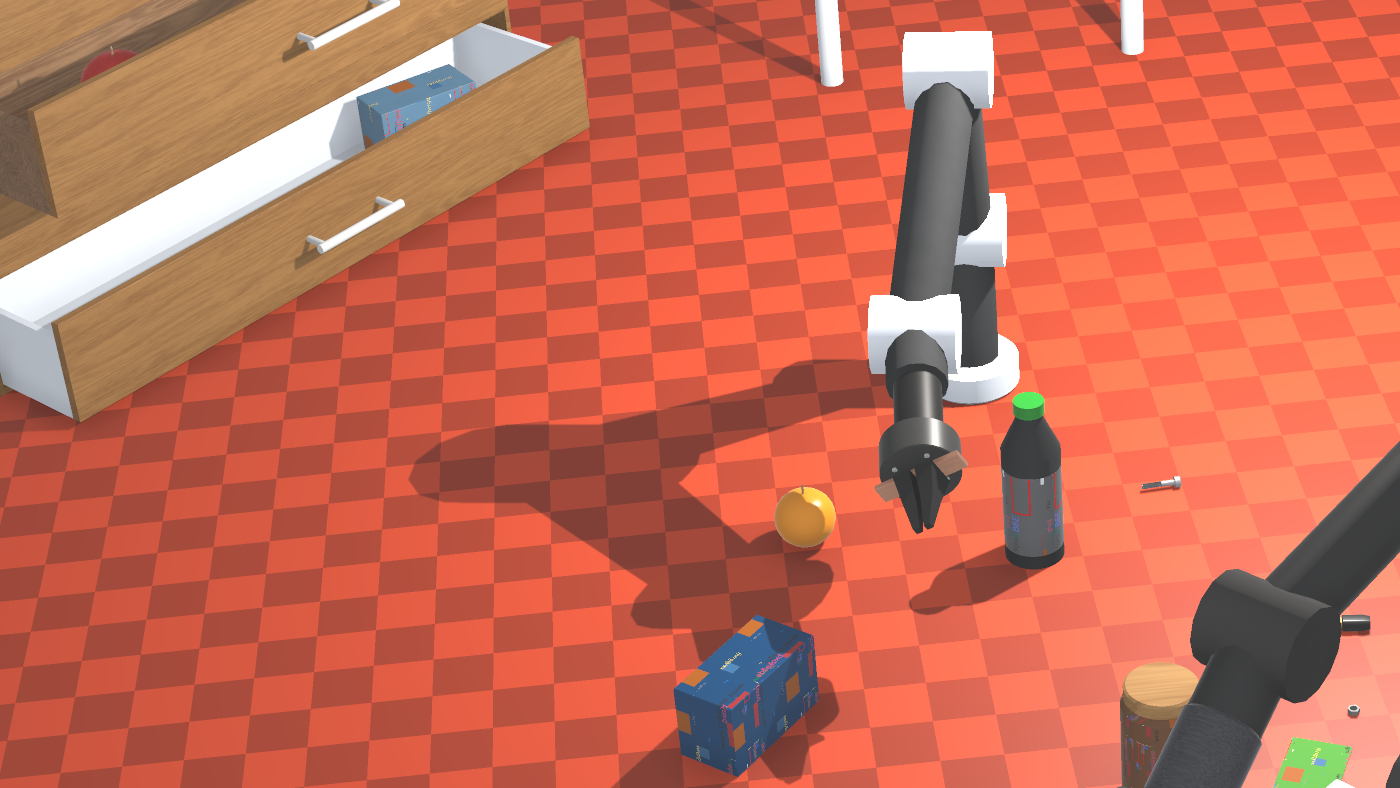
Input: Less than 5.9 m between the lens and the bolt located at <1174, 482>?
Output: yes
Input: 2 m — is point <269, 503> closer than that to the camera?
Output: no
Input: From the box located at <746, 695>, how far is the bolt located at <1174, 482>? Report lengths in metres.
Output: 0.58 m
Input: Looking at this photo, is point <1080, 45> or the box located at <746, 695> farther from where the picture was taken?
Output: point <1080, 45>
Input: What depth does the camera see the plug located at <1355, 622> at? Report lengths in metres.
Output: 2.92 m
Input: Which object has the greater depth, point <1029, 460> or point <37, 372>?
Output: point <37, 372>
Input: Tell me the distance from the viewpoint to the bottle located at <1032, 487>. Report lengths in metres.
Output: 3.00 m
